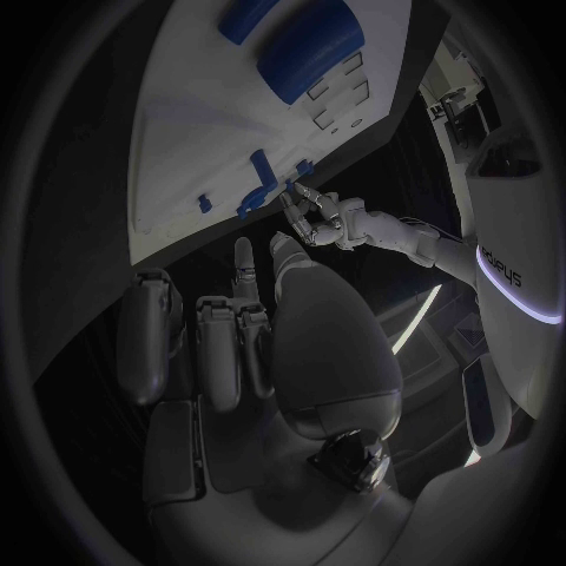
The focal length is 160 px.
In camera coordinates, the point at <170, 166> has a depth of 9cm.
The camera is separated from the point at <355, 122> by 20cm.
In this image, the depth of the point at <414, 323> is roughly 90cm.
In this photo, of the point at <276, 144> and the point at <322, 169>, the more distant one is the point at <322, 169>.
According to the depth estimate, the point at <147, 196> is 10cm from the camera.
